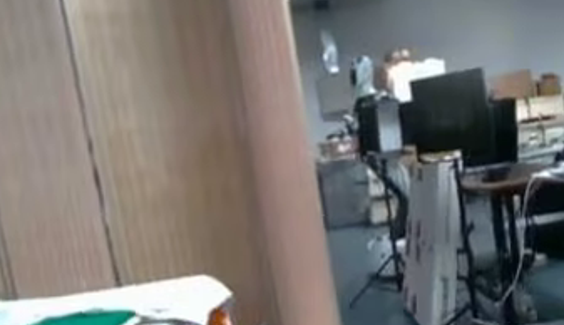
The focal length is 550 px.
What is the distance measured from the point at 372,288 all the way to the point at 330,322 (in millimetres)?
2219

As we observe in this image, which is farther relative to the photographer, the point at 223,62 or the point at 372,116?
the point at 372,116

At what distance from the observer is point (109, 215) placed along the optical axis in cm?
177.8

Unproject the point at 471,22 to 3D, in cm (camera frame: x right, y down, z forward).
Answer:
(247.3, -182.4, 706.6)

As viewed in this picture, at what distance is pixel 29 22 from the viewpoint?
1.801m

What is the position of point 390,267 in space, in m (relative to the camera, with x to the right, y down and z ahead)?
(0.782, 0.748, 3.842)

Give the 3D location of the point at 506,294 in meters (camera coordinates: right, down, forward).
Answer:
(0.947, 0.552, 2.194)

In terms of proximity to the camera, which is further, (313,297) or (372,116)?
(372,116)

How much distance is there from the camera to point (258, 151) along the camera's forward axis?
74.13 inches

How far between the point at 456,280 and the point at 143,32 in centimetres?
171.2

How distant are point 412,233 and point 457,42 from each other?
481.9 cm

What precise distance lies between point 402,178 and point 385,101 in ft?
2.567

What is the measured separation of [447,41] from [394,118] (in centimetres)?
451.3

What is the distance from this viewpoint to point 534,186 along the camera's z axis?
2014mm

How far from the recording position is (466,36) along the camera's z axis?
7086 mm

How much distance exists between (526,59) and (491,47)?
0.476 meters

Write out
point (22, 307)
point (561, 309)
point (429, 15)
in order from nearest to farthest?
point (22, 307)
point (561, 309)
point (429, 15)

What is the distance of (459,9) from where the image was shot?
7.106 meters

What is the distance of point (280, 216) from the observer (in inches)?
70.82

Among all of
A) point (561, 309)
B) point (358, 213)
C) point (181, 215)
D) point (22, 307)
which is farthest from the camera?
point (358, 213)

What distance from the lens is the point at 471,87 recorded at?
216.2 centimetres

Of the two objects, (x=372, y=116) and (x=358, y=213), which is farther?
(x=358, y=213)

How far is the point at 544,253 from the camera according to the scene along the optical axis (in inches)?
147.53
